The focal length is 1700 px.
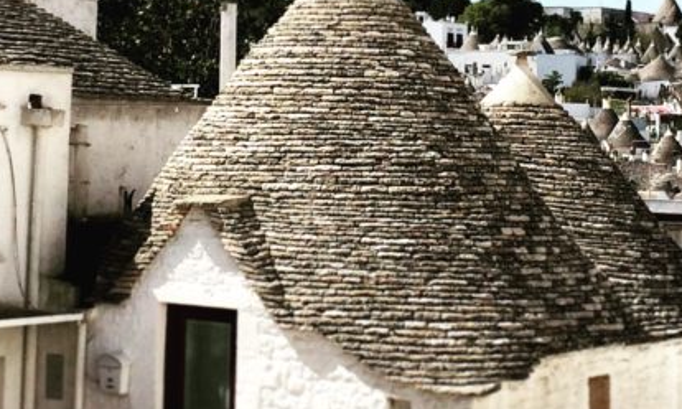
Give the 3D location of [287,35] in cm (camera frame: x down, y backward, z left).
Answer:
(-197, -1974, 62)

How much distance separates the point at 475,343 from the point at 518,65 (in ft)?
24.0

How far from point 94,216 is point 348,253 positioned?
501 centimetres

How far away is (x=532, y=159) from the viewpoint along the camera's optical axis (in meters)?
22.1

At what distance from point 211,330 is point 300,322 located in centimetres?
139

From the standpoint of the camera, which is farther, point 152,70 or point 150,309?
point 152,70

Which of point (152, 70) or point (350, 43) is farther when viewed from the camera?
point (152, 70)

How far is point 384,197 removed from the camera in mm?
17936

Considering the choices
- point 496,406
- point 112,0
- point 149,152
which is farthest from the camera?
point 112,0

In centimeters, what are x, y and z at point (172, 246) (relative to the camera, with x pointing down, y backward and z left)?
(45, -1818, 181)

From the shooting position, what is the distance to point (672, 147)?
72.3m

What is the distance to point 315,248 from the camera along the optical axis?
58.2ft

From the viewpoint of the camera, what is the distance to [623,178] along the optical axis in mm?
22581

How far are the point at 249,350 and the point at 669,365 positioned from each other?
5.31 m

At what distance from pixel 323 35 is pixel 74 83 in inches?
156

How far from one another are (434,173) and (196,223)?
259 centimetres

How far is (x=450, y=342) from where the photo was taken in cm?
1686

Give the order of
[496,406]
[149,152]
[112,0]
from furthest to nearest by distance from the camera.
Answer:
[112,0], [149,152], [496,406]

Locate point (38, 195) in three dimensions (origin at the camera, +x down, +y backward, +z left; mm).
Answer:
(-102, -18996, 3397)

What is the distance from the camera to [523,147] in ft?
73.1

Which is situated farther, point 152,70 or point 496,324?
point 152,70

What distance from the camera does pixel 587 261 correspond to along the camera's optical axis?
19.4 metres

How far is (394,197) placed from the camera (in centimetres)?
1794
